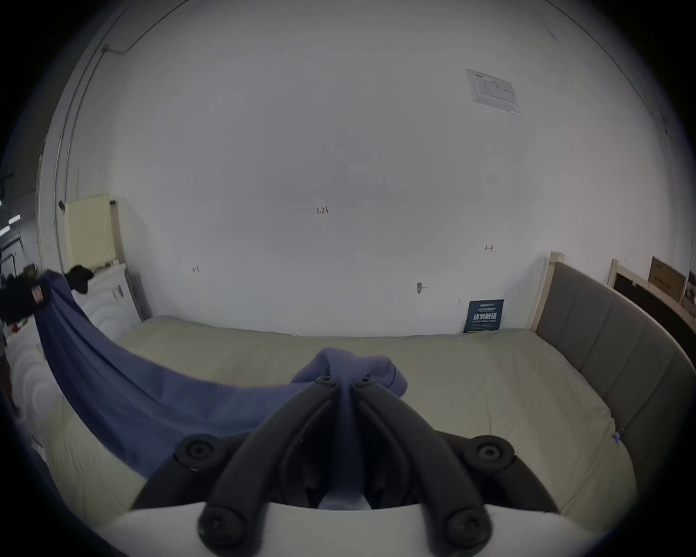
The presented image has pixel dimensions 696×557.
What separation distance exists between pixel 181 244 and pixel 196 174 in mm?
336

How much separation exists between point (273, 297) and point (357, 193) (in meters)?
0.506

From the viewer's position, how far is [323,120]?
0.550m

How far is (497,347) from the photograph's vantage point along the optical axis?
23.52 inches

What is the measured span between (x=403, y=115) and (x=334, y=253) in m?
0.539

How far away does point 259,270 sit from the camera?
76.0cm

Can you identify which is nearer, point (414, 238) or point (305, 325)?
point (414, 238)

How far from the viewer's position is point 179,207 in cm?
69.4

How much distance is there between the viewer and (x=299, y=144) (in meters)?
0.585

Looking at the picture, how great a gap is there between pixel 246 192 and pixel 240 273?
1.076 feet

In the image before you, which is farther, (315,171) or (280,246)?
(280,246)

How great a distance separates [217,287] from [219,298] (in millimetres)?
54

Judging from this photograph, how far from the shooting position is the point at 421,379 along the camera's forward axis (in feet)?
1.729

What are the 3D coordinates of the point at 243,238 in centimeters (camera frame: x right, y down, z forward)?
(-40.6, -15.7, 72.1)

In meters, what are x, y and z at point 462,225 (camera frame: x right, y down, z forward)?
(0.397, -0.186, 0.633)

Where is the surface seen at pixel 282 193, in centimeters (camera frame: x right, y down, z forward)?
(-22.8, -29.6, 65.1)

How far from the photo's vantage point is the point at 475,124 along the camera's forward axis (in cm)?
49.6

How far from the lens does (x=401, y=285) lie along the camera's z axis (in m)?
0.730

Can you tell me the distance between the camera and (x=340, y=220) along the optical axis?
0.670 metres

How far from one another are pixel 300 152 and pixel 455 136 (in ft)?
1.733
